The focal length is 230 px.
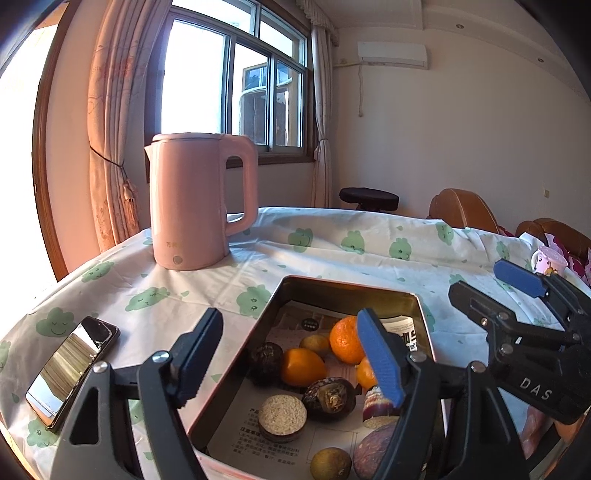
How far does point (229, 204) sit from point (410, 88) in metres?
2.260

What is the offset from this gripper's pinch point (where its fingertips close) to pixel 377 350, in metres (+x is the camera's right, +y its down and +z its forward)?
(0.038, 0.008, -0.044)

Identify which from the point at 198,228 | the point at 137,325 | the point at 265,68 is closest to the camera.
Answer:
the point at 137,325

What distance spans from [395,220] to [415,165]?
2.167 metres

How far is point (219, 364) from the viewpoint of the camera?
0.181m

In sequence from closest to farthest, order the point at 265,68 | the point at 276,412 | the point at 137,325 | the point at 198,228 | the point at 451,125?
the point at 276,412 → the point at 137,325 → the point at 198,228 → the point at 265,68 → the point at 451,125

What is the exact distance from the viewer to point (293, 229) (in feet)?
1.367

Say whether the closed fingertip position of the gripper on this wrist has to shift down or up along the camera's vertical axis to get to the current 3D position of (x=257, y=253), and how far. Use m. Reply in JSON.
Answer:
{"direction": "up", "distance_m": 0.033}

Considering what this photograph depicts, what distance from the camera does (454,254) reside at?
14.24 inches

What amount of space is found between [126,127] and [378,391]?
39.67 inches

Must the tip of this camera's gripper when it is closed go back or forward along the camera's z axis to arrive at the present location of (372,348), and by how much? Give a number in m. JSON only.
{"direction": "back", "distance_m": 0.039}

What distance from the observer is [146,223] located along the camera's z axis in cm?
89.5

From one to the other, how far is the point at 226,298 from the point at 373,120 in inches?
100.75

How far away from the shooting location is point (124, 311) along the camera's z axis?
228 mm

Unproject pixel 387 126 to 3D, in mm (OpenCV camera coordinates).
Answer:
(1075, -1378, 2015)

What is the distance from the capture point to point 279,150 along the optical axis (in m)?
1.848

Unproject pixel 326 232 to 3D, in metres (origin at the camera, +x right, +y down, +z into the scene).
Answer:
(0.069, -0.038, 0.413)

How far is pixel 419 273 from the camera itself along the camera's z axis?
0.337m

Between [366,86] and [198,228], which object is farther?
[366,86]

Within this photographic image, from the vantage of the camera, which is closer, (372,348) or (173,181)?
(372,348)

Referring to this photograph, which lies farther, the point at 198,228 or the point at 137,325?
the point at 198,228

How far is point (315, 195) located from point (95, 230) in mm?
2089

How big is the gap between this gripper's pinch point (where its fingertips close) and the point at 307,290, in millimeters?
121

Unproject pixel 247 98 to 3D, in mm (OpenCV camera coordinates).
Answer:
(-313, -1169, 1396)

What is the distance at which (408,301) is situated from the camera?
8.44 inches

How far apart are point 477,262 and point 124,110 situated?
1.167 m

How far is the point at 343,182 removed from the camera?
8.188 feet
